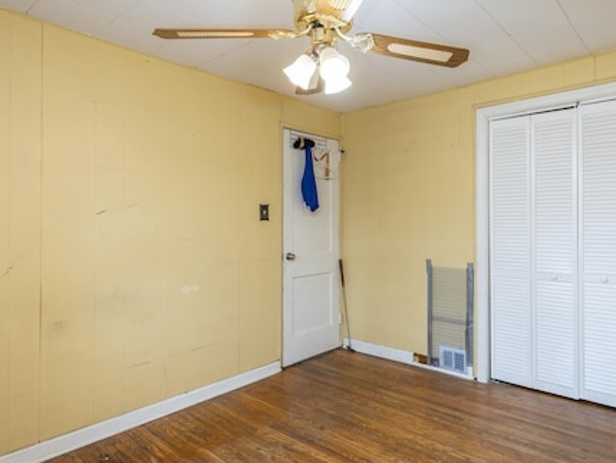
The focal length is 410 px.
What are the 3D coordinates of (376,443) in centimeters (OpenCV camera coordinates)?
(42, 126, 244)

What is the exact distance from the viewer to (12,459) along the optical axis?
236 cm

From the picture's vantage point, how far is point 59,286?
2.51m

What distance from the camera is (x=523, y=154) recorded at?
3.03 meters

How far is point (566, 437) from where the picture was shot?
237 centimetres

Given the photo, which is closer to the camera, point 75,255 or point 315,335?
point 75,255

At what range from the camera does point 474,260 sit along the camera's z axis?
3279 millimetres

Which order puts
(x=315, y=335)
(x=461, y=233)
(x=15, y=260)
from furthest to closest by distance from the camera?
1. (x=315, y=335)
2. (x=461, y=233)
3. (x=15, y=260)

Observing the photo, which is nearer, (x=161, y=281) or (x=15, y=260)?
(x=15, y=260)

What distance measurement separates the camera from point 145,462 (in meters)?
2.40

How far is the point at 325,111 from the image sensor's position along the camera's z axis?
4033 millimetres

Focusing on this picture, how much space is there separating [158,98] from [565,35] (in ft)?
8.74

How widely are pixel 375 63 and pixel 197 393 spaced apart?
2.70 metres

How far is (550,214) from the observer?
2904mm

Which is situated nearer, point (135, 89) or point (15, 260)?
point (15, 260)

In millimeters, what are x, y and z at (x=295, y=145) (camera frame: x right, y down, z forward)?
(-103, -794, 3783)

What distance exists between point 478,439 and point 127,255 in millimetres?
2484

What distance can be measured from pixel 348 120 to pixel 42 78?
2.59 metres

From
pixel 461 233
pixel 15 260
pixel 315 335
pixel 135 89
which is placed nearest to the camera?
pixel 15 260

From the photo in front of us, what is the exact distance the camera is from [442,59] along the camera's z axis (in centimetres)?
176

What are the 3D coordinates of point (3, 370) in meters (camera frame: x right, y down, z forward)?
(-1.59, 0.73, 2.34)

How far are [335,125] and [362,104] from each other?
42cm

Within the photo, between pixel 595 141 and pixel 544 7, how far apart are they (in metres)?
1.15
